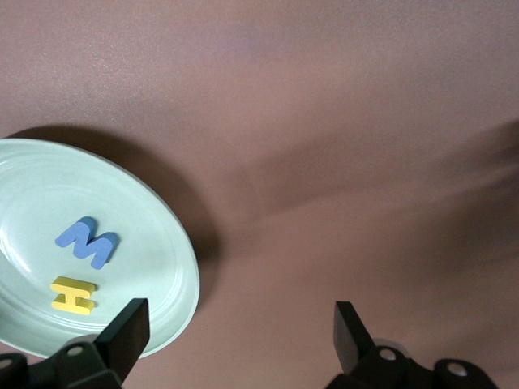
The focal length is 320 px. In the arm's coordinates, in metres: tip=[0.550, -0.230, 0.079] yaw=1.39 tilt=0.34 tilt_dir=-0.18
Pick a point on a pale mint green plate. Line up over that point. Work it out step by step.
Pale mint green plate: pixel (54, 184)
Going straight down, the gripper lands at: (248, 233)
Error right in the image ≈ -0.134 m
Error up in the image ≈ 0.046 m
Image right, in the arm's axes = (cos(yaw), sin(yaw)) = (cos(1.39), sin(1.39)) = (0.180, 0.984)
Image up, in the arm's axes = (-sin(yaw), cos(yaw)) = (-0.984, 0.180)
Move = error right × image right + error up × image up = -0.134 × (0.180, 0.984) + 0.046 × (-0.984, 0.180) = (-0.069, -0.124) m
New position = tip + move = (0.550, -0.230) + (-0.069, -0.124) = (0.481, -0.354) m
Distance to move = √((-0.069)² + (-0.124)²) = 0.142 m
Lined up to begin with (within 0.02 m)? 0.142 ≥ 0.02, so no
